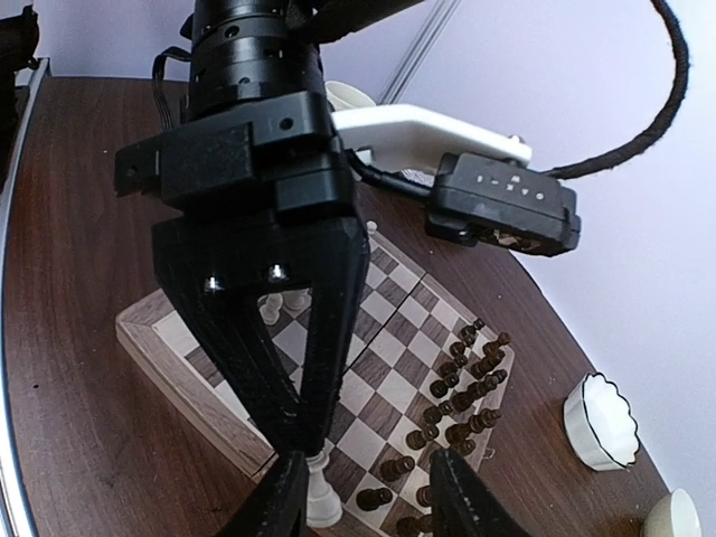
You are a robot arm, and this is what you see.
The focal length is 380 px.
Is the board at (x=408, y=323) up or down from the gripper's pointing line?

down

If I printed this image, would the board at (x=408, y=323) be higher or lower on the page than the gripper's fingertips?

higher

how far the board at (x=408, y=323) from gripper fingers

27.0 cm

